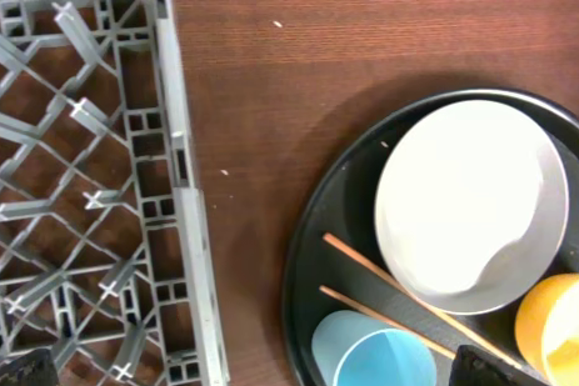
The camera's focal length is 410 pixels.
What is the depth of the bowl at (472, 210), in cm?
35.9
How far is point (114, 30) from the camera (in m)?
0.30
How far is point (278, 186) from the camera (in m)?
0.35
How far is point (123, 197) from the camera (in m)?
0.32
